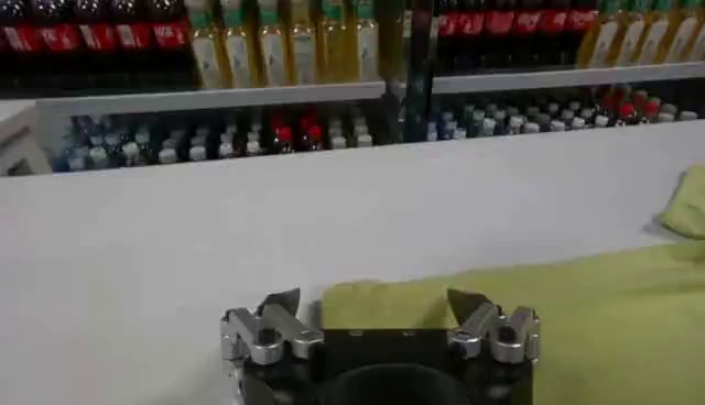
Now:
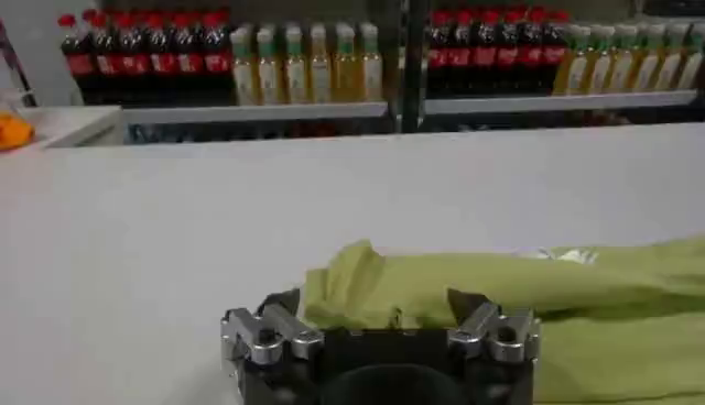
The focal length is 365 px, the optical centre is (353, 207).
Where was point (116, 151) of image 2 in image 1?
[7, 185]
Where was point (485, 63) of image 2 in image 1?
[501, 30]
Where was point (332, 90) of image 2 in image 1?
[318, 68]
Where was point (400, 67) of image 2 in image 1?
[405, 37]
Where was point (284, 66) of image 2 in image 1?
[257, 38]
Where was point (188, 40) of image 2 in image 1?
[129, 4]
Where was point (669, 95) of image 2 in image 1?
[702, 65]
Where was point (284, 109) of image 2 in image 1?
[260, 92]
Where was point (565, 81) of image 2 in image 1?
[591, 52]
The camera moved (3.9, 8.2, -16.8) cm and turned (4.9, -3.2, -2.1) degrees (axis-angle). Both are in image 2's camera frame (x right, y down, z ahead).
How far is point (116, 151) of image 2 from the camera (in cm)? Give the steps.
Same point in image 1: (7, 185)
Lens distortion: small
With the camera's turn undone = (7, 185) rotated by (-4.9, 3.2, 2.1) degrees = (45, 205)
Disparity in x = 45 − 116 = -71 px
Pixels from centre = 45 − 353 = -308 px
Depth = (focal length × move right − pixels from centre × move ahead) / disparity = (365 × 3.9 − (-308) × (-16.8)) / (-71) = (1423.5 − 5174.4) / (-71) = -3750.9 / (-71) = 52.8 cm
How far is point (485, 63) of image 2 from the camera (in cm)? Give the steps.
Same point in image 1: (501, 30)
Lens distortion: small
With the camera's turn undone = (501, 30) rotated by (-4.9, 3.2, 2.1) degrees = (525, 69)
Disparity in x = 525 − 485 = 40 px
Pixels from centre = 525 − 353 = 172 px
Depth = (focal length × move right − pixels from centre × move ahead) / disparity = (365 × 3.9 − 172 × (-16.8)) / 40 = (1423.5 − (-2889.6)) / 40 = 4313.1 / 40 = 107.8 cm
